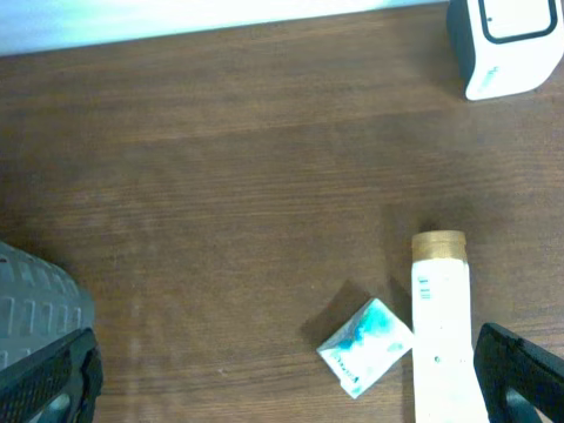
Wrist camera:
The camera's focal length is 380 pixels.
range to the small green tissue packet seen at [371, 341] from gripper tips: 0.261 meters
remaining stroke from the gripper tips to the tan cap seen at [436, 244]: 0.233 meters
the tan cap seen at [436, 244] lateral offset from the jaws: 0.136 meters to the right
